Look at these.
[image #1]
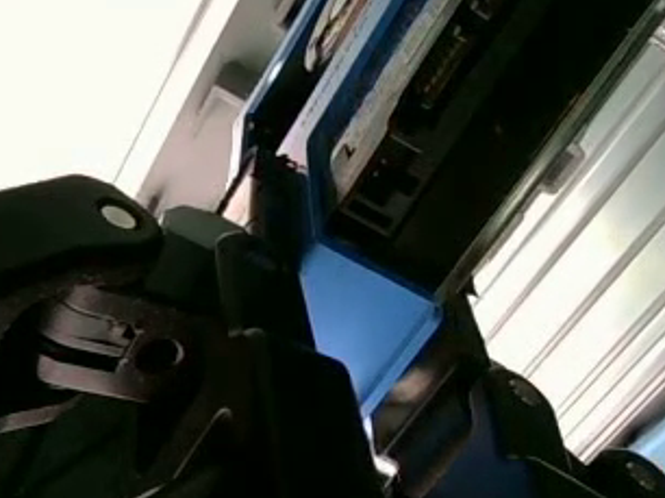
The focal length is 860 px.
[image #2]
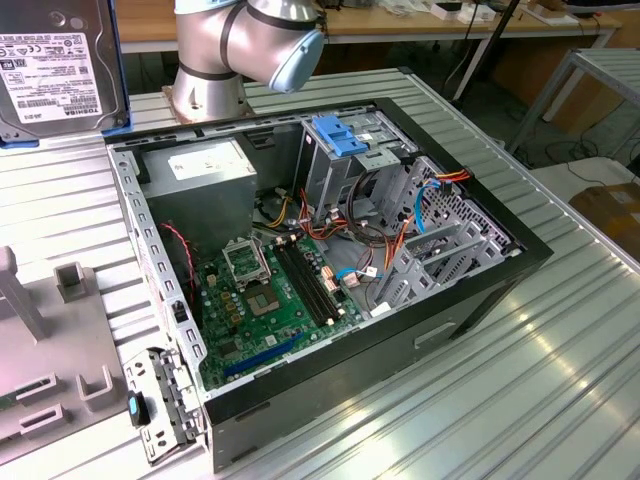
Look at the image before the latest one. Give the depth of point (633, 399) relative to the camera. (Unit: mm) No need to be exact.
594 mm.
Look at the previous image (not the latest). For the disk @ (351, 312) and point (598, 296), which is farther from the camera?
Point (598, 296).
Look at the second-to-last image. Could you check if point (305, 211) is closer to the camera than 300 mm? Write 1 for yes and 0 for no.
1
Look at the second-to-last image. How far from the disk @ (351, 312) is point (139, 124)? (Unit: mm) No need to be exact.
405 mm.
